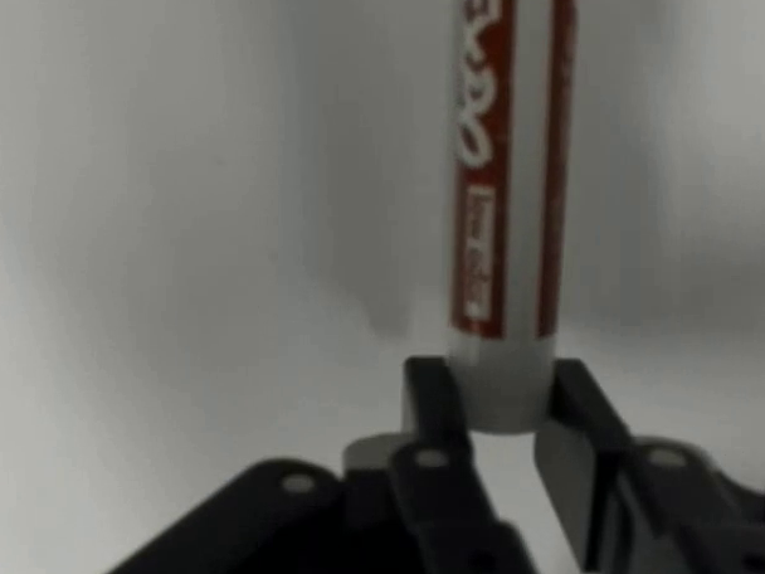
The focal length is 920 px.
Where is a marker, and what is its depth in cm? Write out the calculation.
Position in the image: (522, 324)
Edges: (452, 143), (568, 150)
Span in pixels = √((568 − 452)² + (150 − 143)²) = 116 px
Physical span ≈ 1.7 cm
Depth = focal length × physical span / span in pixels = 920 × 1.7 / 116 = 13.5 cm
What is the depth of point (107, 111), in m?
0.189
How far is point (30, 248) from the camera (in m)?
0.213
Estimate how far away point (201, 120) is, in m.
0.185
